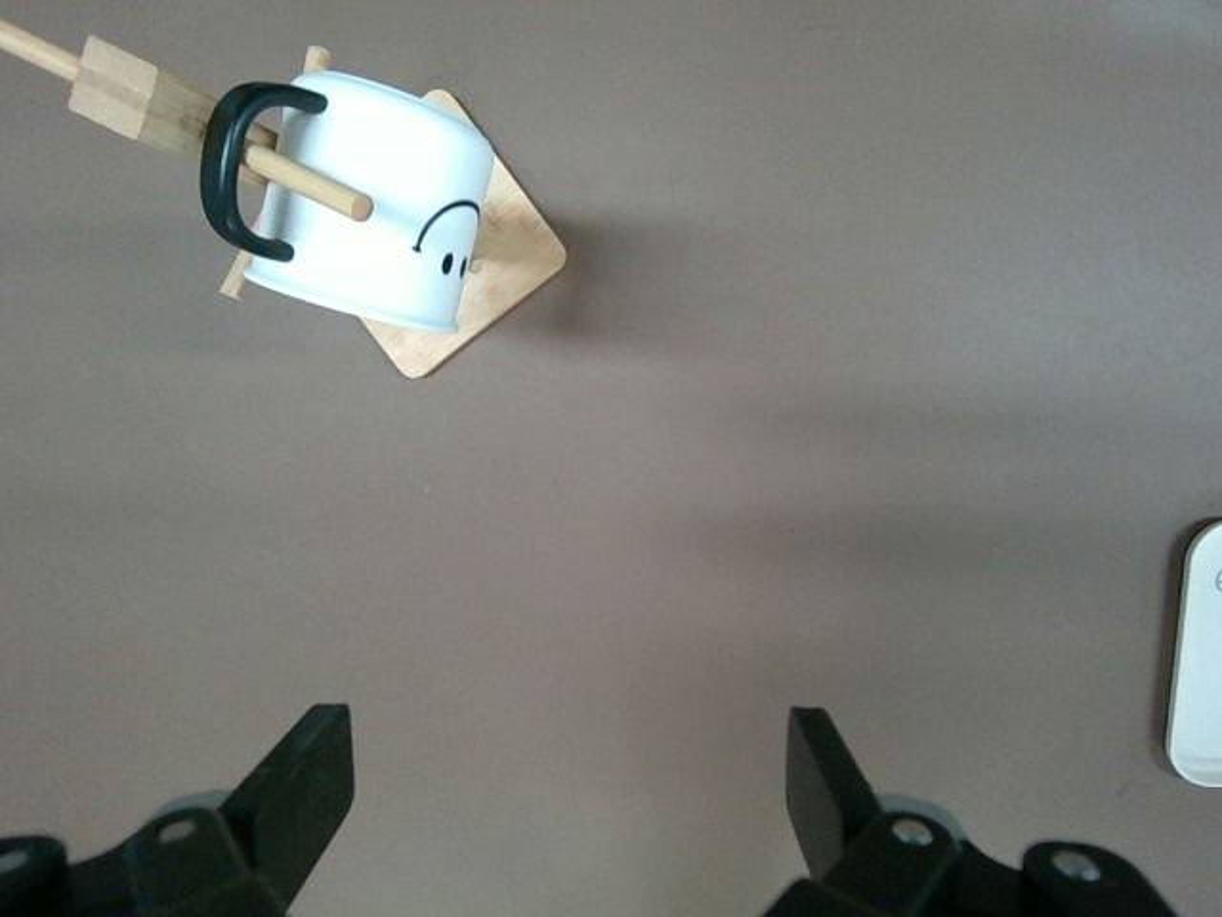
Operator: Can you estimate how wide the cup seen at (396, 266) actually is (centimetres)? No need to be exact. Say it as you would aloud.
Robot: ten centimetres
Operator: Need depth of the cup seen at (396, 266) from the camera. Answer in centimetres. No need to be exact. Say it as you would aloud.
Robot: twenty-nine centimetres
